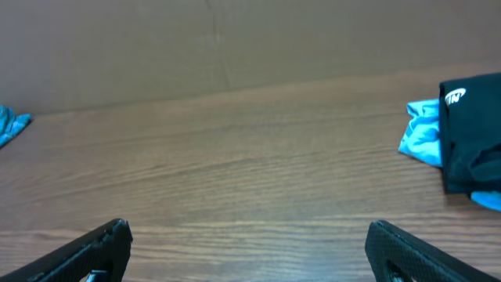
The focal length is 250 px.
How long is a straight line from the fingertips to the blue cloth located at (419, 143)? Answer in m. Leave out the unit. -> 0.35
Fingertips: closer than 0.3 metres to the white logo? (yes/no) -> no
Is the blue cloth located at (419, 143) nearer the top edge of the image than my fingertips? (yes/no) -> yes
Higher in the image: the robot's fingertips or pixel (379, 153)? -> pixel (379, 153)
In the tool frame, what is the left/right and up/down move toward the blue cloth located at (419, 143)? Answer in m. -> right by 0.24, down by 0.08
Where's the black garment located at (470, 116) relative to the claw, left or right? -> right
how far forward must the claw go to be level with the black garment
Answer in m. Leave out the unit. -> 0.22
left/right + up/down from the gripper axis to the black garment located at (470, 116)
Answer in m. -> right by 0.27, down by 0.03
